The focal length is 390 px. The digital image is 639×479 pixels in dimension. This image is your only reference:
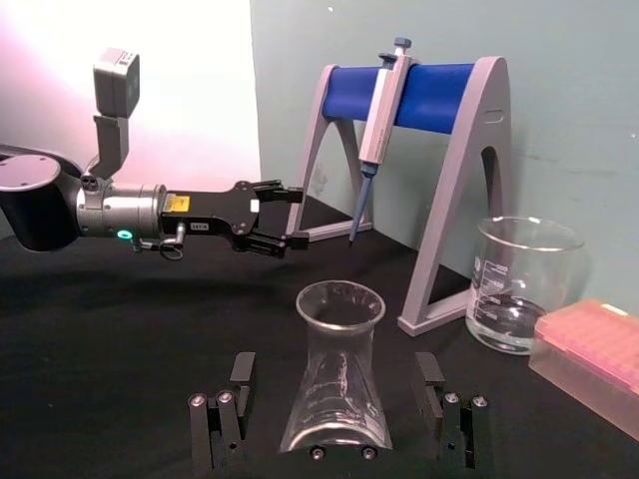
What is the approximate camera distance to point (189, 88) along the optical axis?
1.02 m

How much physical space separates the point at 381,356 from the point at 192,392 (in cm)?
17.9

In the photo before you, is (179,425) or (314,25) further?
(314,25)

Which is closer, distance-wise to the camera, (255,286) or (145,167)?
(255,286)

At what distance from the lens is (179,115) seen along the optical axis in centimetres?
103.5

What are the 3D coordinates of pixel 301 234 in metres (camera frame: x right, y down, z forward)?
(-0.016, -0.006, 0.397)

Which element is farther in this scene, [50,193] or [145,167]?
[145,167]

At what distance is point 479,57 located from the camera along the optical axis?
0.46 metres

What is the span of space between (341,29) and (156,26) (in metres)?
0.52

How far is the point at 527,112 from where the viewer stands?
42.2cm

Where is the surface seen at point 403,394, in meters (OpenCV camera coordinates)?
(0.075, 0.134, 0.338)

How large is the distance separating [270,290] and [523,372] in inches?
11.56

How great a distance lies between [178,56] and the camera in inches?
38.59

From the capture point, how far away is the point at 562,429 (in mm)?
303

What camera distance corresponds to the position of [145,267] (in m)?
0.56

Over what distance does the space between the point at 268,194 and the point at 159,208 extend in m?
0.12

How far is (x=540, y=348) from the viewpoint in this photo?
13.88 inches
